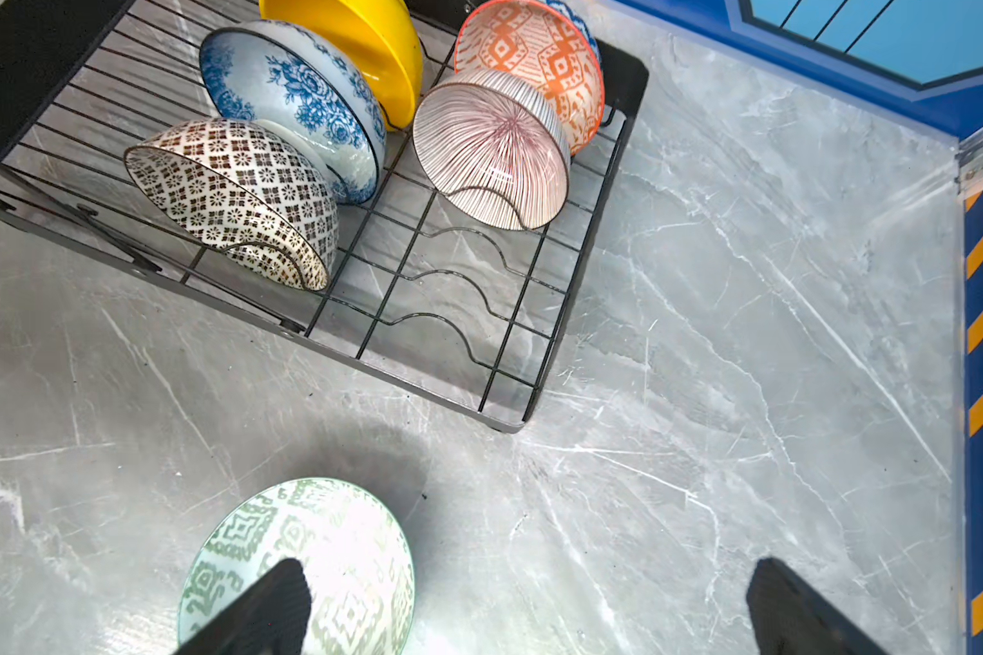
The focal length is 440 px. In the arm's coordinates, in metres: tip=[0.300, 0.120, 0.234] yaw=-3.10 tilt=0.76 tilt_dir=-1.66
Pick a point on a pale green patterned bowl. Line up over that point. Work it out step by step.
Pale green patterned bowl: pixel (355, 594)
Where the gripper would land: (495, 503)
Error right in the picture ≈ -0.088 m
Error up in the picture ≈ -0.049 m
Picture right, in the arm's axes = (cos(yaw), sin(yaw)) = (cos(-3.10), sin(-3.10)) = (-0.999, -0.042)
Picture up, in the arm's axes = (-sin(yaw), cos(yaw)) = (0.042, -0.999)
Move = error right × picture right + error up × picture up = -0.088 × (-0.999, -0.042) + (-0.049) × (0.042, -0.999) = (0.086, 0.053) m
Target = tip + move = (0.300, 0.120) + (0.086, 0.053) = (0.386, 0.173) m
Length of the move = √(0.086² + 0.053²) = 0.101 m
Lined up already (within 0.02 m)? 0.101 ≥ 0.02, so no
